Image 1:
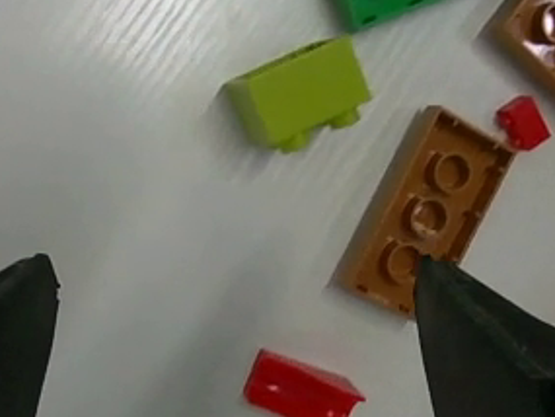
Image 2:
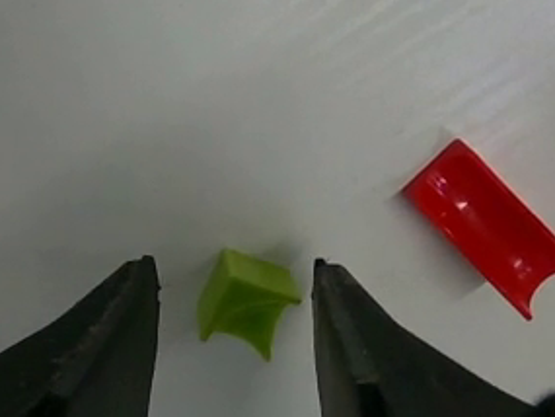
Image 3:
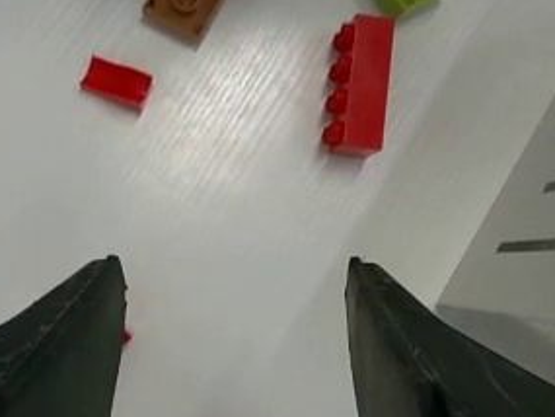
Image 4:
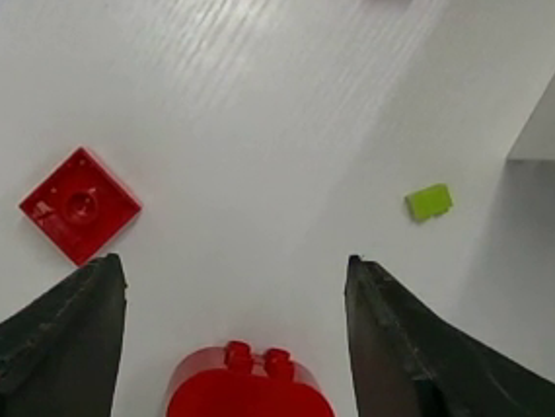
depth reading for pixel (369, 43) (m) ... 0.306
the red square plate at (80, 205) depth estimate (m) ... 0.280
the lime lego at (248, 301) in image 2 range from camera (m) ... 0.152
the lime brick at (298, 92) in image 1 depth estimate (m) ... 0.206
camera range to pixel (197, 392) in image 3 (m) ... 0.364
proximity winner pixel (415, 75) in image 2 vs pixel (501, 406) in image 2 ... pixel (501, 406) in image 2
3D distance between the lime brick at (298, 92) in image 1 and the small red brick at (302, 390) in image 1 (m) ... 0.095
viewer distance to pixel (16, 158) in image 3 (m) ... 0.359
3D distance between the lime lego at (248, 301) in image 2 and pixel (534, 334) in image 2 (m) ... 0.072
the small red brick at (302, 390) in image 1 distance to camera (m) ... 0.240
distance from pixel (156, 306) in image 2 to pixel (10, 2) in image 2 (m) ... 0.063
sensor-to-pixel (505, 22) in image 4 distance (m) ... 0.312
